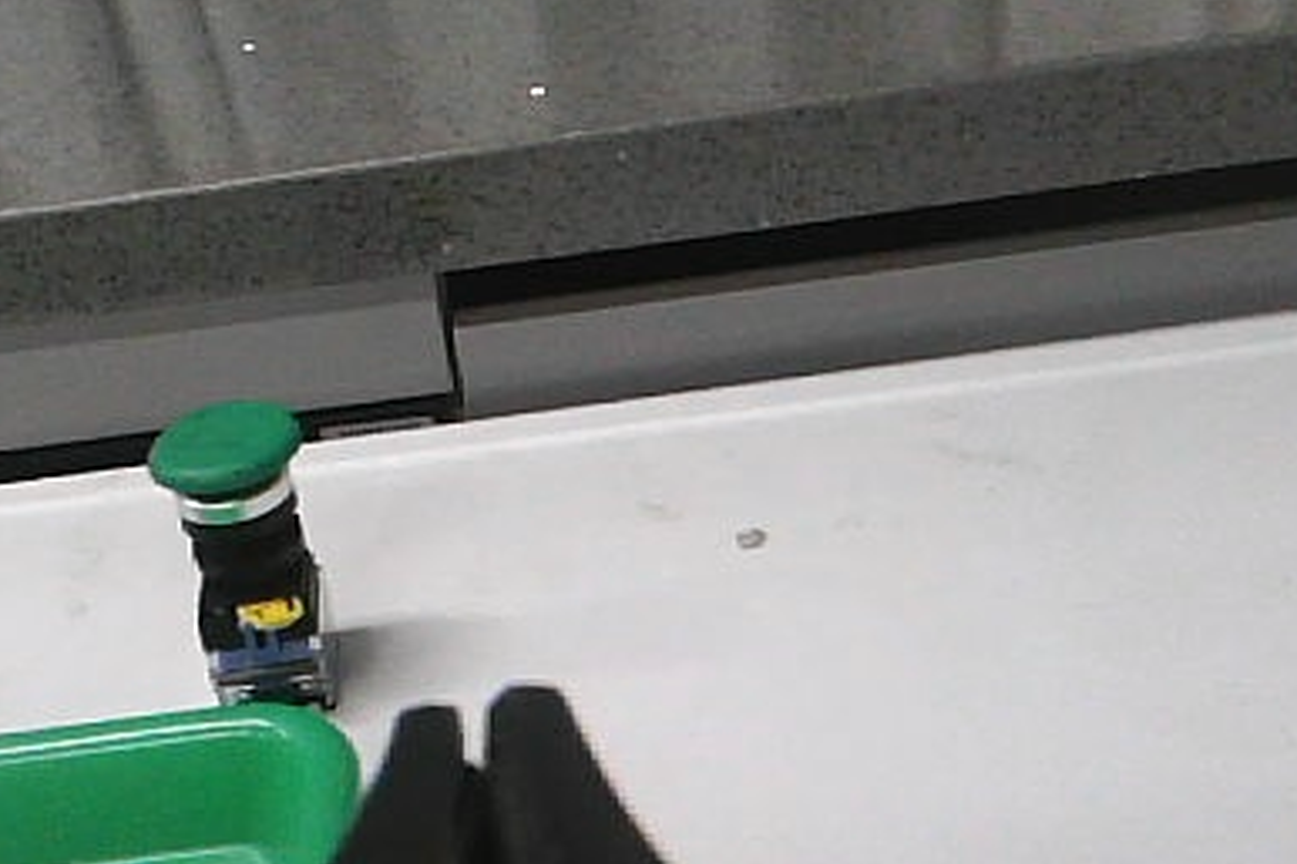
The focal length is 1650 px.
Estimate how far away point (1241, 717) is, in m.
0.383
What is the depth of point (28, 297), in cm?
53.6
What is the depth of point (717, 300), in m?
0.548
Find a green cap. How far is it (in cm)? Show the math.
Pixel: (223, 452)
Edge pixels: (148, 465), (300, 435)
Size in pixels = √((300 - 148)² + (465 - 435)²) = 155 px
True size ≈ 3.8 cm
Depth = focal length × true size / size in pixels = 1650 × 3.8 / 155 = 40.5 cm
